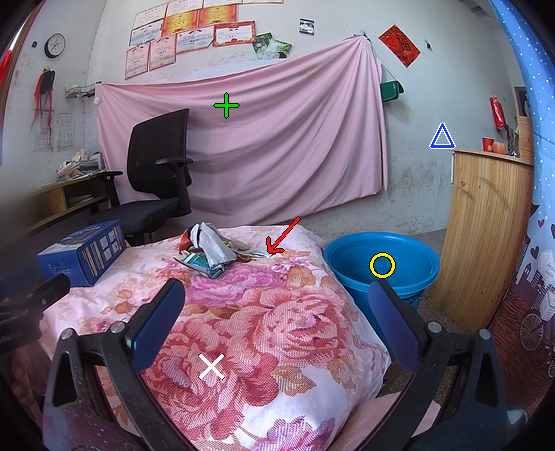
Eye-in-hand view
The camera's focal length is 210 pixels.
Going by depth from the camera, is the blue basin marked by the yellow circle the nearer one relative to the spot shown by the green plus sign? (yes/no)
Yes.

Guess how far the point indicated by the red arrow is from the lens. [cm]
40.6

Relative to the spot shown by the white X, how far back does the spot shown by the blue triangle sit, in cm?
114.0

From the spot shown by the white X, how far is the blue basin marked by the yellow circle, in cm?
53.2

